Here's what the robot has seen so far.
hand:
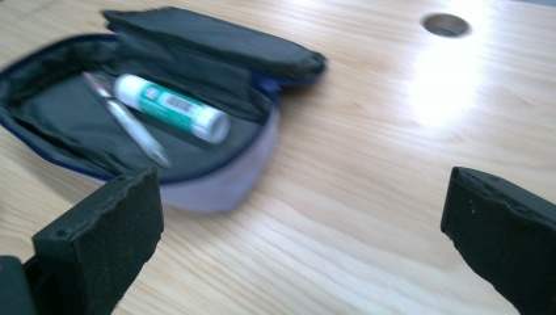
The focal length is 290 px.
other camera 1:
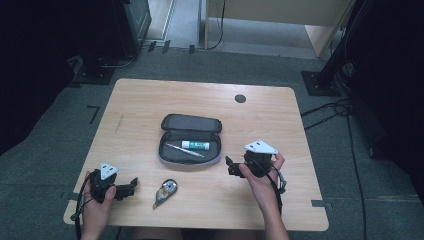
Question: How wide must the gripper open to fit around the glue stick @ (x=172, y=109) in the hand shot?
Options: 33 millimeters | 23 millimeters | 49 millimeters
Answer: 23 millimeters

